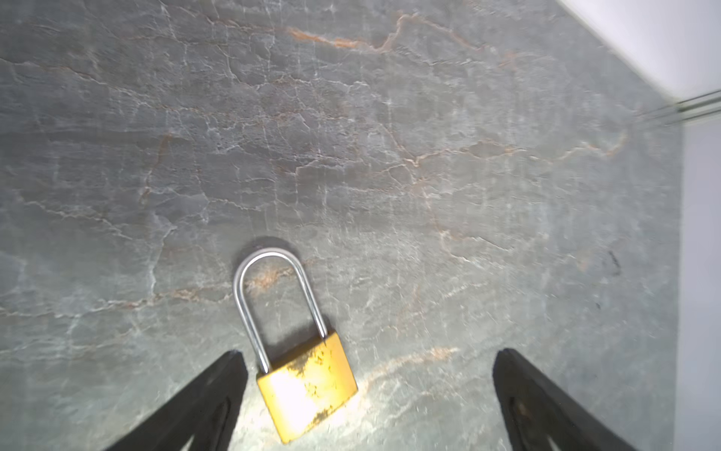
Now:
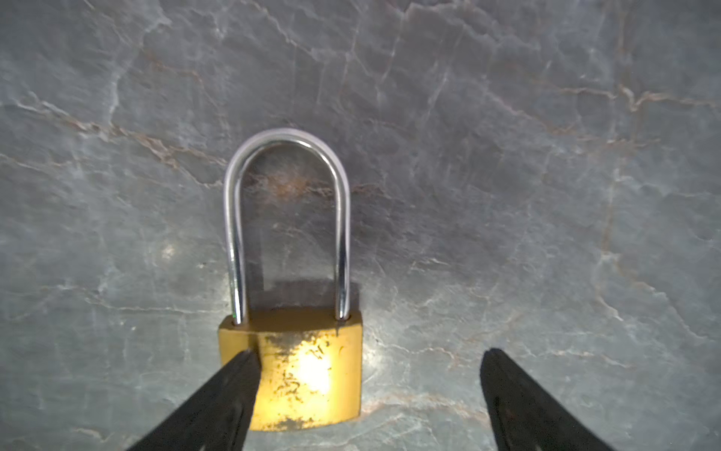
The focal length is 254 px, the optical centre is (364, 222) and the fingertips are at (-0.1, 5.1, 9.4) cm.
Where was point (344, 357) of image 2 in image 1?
[335, 356]
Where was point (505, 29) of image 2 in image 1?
[344, 159]
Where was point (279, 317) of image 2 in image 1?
[288, 354]
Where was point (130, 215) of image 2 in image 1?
[177, 343]
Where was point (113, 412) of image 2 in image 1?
out of view
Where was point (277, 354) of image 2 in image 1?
[297, 374]
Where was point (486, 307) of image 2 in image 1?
[399, 290]
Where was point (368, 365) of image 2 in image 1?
[351, 359]
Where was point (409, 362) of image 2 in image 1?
[374, 345]
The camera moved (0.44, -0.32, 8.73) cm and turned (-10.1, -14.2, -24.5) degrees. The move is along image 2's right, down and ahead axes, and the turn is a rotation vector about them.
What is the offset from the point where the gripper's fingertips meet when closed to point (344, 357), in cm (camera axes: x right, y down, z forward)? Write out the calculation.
Same point in image 1: (335, 356)
Lens distortion: small
Without the rotation = (335, 356) rotated by (10.1, 14.2, 24.5) degrees = (357, 293)
Shift in y = 293 - 357 = -64 px
Pixels from centre = 293 - 222 = 71 px
Depth = (focal length * move down - pixels from centre * move ahead) / shift = (254 * (-0.32) - 71 * 8.73) / (-64) = (-81.28 - 619.83) / (-64) = -701.11 / (-64) = 11.0 cm
Right of the camera ≈ -0.9 cm
Down from the camera ≈ 5.5 cm
From the fingertips = (right, down, depth) - fingertips = (-0.9, 5.5, 11.0) - (-0.1, 5.1, 9.4) = (-0.8, 0.4, 1.6) cm
Between the fingers? maybe
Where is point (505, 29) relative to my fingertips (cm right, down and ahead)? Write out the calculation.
Same point in image 1: (344, 159)
Lens distortion: small
Without the rotation = (344, 159) rotated by (10.1, 14.2, 24.5) degrees = (447, 119)
Shift in y = 119 - 29 = 90 px
Pixels from centre = 119 - 222 = -103 px
Depth = (focal length * move down - pixels from centre * move ahead) / shift = (254 * (-0.32) - (-103) * 8.73) / 90 = (-81.28 - (-899.19)) / 90 = 817.91 / 90 = 9.1 cm
Right of the camera ≈ 5.0 cm
Down from the camera ≈ -6.5 cm
From the fingertips = (right, down, depth) - fingertips = (5.0, -6.5, 9.1) - (-0.1, 5.1, 9.4) = (5.1, -11.6, -0.3) cm
Between the fingers? no
